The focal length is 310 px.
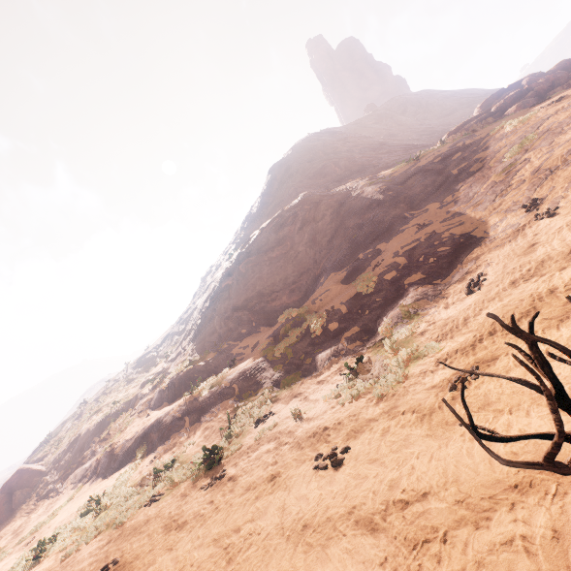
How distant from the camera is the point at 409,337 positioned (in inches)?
361

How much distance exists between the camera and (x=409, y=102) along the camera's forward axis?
61.7 m

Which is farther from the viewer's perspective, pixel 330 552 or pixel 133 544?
pixel 133 544

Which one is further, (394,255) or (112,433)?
(112,433)

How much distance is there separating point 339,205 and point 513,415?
18.9 meters

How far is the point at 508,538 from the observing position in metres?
2.73

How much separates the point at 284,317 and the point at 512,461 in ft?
46.6

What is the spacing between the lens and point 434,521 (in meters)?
3.35

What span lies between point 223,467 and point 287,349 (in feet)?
18.9

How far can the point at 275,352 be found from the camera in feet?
46.4

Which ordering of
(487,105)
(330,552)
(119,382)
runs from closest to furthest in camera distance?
(330,552)
(487,105)
(119,382)

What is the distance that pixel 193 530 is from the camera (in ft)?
21.1

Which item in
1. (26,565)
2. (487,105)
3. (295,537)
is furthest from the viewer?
(487,105)

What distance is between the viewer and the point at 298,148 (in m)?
41.7

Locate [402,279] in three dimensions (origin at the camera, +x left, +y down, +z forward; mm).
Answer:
(-4411, -228, 11487)

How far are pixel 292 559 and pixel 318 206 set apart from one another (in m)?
20.7

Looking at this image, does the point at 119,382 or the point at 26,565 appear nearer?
the point at 26,565

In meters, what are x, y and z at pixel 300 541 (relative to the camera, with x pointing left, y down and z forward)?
(-0.21, 3.53, 4.33)

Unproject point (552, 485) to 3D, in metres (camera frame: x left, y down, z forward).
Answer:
(-2.56, 1.92, 2.92)

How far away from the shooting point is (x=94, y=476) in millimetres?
18426

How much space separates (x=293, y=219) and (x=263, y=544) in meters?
20.6

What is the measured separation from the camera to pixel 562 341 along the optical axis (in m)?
4.72

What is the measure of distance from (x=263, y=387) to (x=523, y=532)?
11.0 metres
